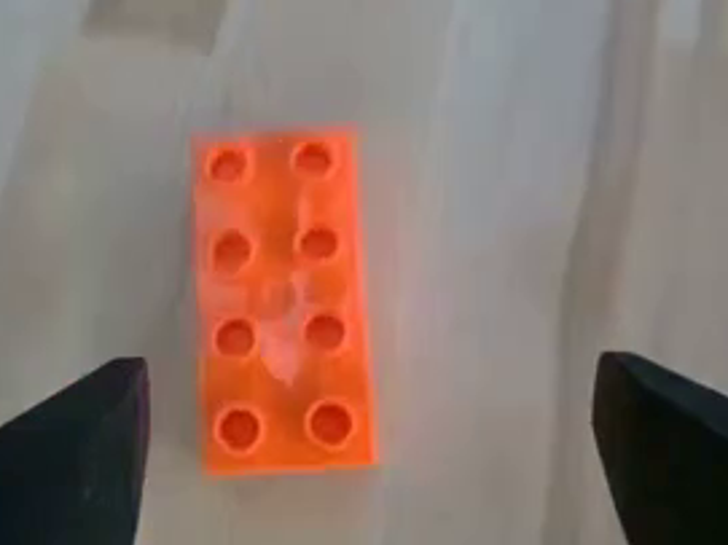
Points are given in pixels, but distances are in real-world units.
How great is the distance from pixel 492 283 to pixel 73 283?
0.290ft

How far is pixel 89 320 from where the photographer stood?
0.180 m

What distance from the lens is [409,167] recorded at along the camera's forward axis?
0.187m

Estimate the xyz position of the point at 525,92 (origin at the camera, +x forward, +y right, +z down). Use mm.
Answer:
(191, 35, -39)

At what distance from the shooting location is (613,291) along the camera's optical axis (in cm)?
18.3

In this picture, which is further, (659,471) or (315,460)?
(315,460)

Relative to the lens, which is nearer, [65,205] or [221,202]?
[221,202]

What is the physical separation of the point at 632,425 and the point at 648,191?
10.1 centimetres

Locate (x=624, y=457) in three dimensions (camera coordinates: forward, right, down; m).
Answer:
(0.100, 0.029, 0.021)

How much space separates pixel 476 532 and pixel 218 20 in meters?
0.122

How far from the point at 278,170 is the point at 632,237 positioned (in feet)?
0.248

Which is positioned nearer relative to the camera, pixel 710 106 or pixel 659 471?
pixel 659 471

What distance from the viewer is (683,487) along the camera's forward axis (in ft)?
0.290

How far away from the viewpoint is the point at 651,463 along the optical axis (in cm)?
9.4

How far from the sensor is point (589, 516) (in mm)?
175

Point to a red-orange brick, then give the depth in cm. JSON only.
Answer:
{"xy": [283, 302], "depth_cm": 16.1}

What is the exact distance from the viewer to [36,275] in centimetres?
18.2

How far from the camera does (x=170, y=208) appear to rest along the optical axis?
185 millimetres
